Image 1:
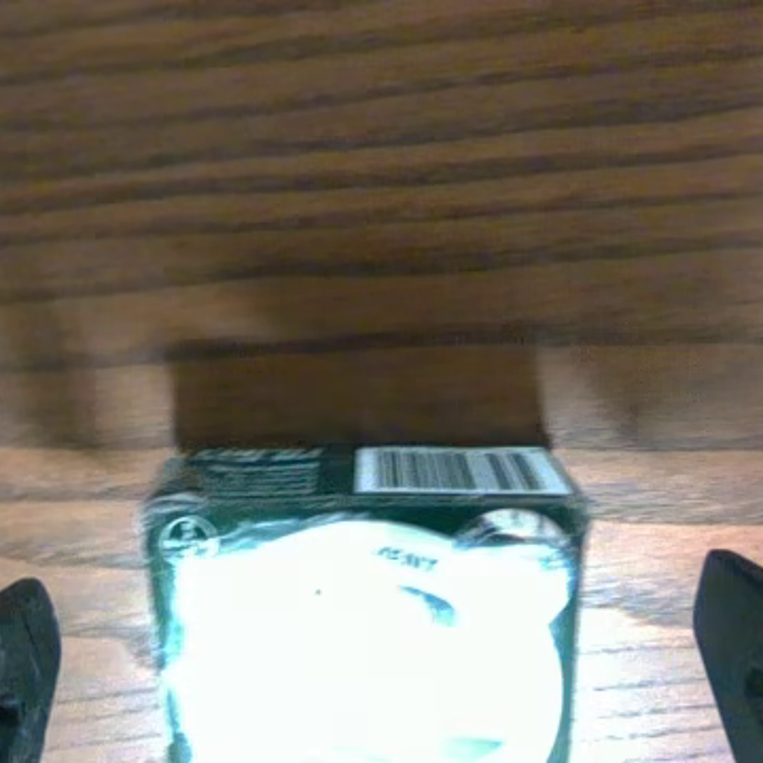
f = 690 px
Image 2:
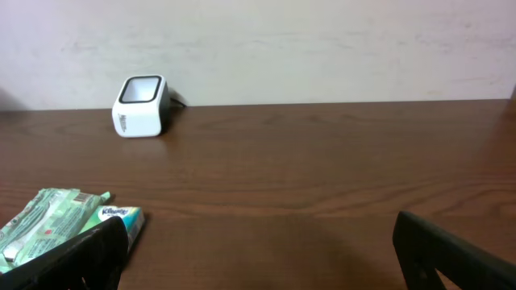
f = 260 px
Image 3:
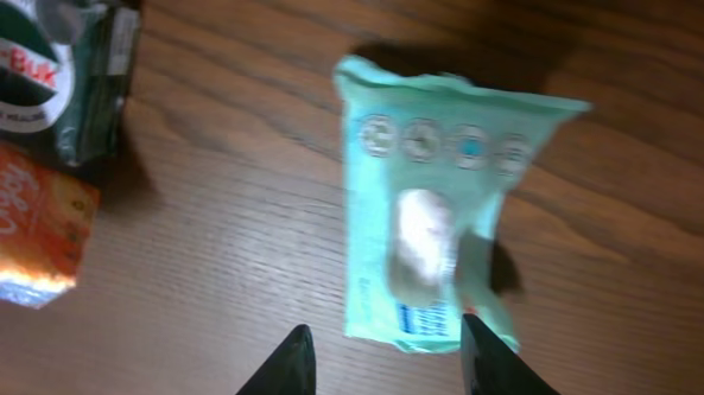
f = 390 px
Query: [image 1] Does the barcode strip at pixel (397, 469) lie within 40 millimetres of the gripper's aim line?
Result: yep
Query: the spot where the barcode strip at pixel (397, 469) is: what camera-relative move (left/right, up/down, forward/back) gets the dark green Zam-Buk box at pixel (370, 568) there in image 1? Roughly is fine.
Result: 4 millimetres to the right, 11 millimetres up and 13 millimetres forward
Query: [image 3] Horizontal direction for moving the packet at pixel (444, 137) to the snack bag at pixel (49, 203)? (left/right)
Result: left
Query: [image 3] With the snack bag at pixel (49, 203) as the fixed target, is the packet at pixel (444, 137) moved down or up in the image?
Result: down
